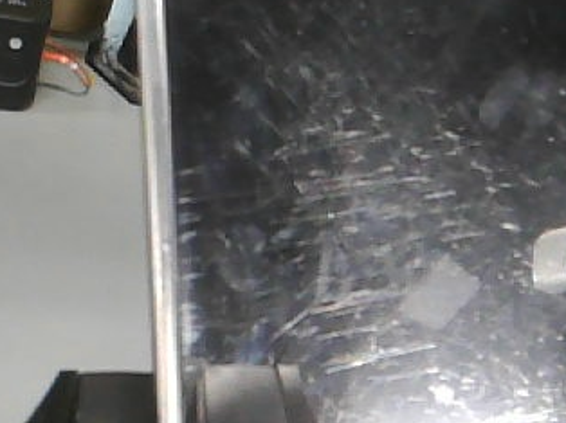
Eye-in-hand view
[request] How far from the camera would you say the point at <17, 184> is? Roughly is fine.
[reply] I'd estimate 171 cm.
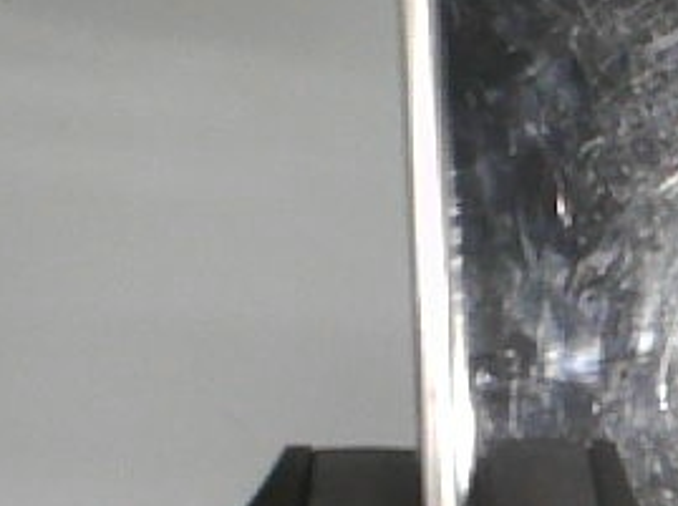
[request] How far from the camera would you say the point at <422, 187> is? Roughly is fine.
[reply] I'd estimate 13 cm.
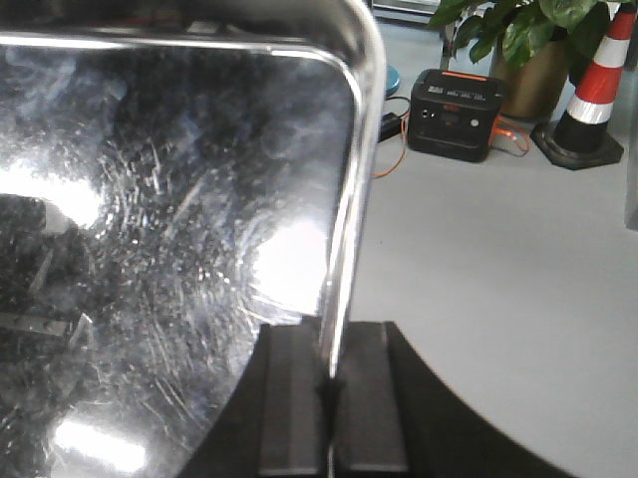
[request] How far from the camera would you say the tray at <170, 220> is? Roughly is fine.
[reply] I'd estimate 17 cm.
